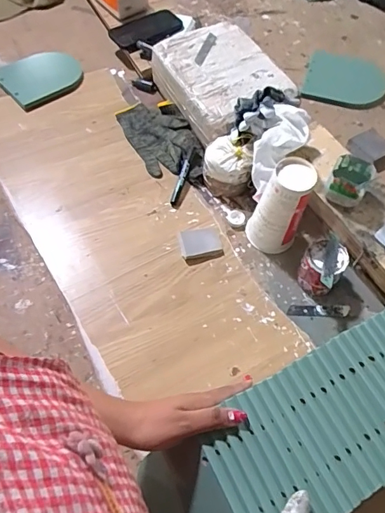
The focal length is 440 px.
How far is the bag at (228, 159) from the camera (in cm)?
78.2
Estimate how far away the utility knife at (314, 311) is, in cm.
70.5
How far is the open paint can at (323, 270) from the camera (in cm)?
69.7
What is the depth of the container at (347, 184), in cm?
71.3
